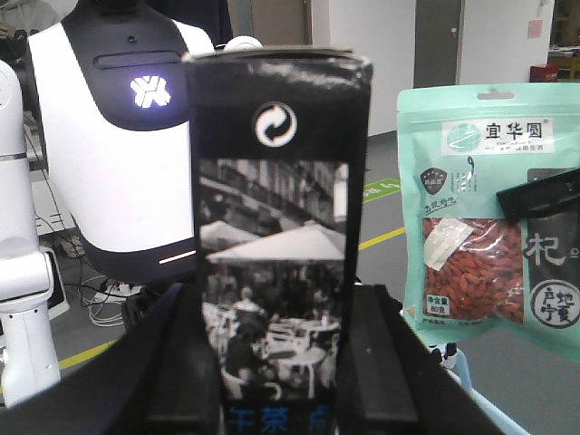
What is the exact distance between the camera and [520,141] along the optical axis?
1.041 ft

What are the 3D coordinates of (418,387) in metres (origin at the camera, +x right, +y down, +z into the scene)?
(0.023, 0.032, 0.076)

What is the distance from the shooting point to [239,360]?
0.293ft

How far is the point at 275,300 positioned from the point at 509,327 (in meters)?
0.32

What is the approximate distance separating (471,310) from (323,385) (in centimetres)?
28.9

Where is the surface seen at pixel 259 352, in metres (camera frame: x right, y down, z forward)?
(-0.004, 0.031, 0.090)

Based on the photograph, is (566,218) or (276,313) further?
(566,218)

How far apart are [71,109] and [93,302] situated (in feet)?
5.45

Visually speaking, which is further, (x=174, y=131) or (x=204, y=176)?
(x=174, y=131)

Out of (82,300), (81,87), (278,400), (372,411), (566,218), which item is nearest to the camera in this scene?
(372,411)

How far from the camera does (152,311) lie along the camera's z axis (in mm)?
98

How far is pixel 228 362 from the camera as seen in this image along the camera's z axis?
89 millimetres

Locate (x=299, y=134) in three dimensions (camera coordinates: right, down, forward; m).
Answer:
(0.004, -0.011, 0.080)

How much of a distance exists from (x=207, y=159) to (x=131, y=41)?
0.66 m

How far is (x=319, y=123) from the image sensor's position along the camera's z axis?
7.9 centimetres

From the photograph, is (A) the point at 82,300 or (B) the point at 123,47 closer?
(B) the point at 123,47

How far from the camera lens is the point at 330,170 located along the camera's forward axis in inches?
3.18

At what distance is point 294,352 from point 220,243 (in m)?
0.03

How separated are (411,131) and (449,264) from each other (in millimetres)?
106

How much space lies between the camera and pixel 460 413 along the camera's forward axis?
69mm

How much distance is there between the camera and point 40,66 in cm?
62.5

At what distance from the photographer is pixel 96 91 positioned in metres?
0.62

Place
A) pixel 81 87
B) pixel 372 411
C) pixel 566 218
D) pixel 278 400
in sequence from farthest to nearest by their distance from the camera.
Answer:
pixel 81 87 → pixel 566 218 → pixel 278 400 → pixel 372 411
